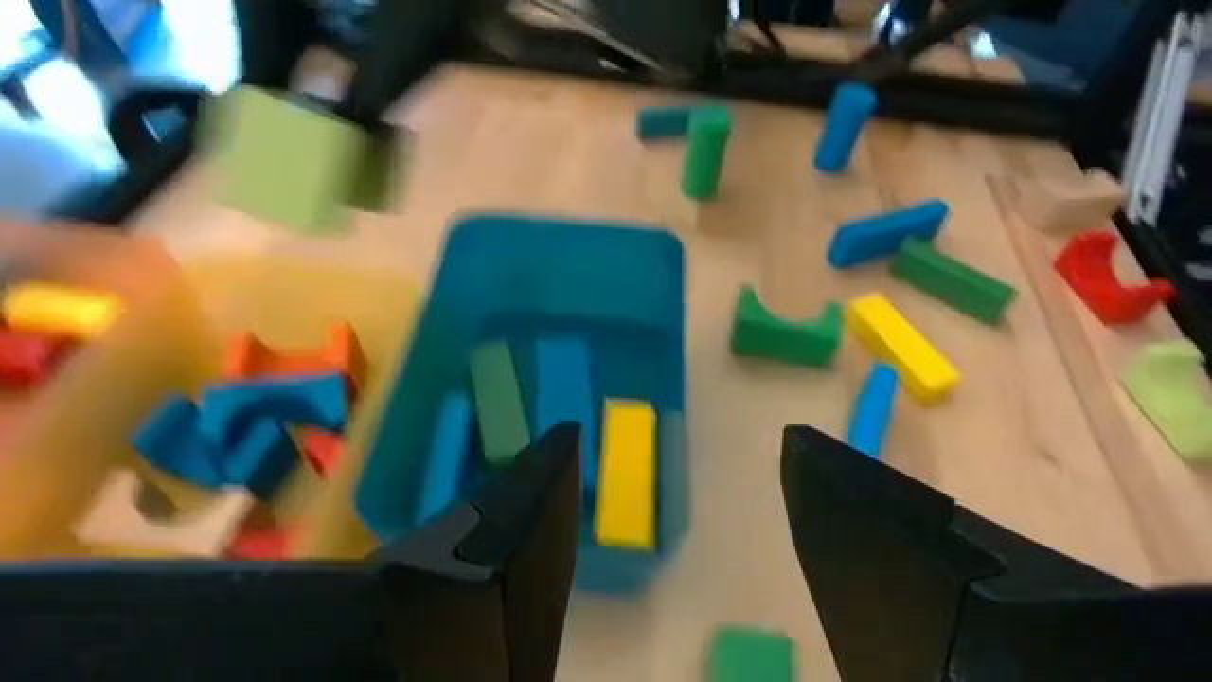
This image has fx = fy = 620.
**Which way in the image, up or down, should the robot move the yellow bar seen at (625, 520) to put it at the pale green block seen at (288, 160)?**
up

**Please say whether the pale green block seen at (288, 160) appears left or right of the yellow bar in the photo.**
left

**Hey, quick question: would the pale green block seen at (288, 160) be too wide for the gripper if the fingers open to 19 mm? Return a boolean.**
true

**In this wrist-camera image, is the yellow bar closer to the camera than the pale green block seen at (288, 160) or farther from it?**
farther

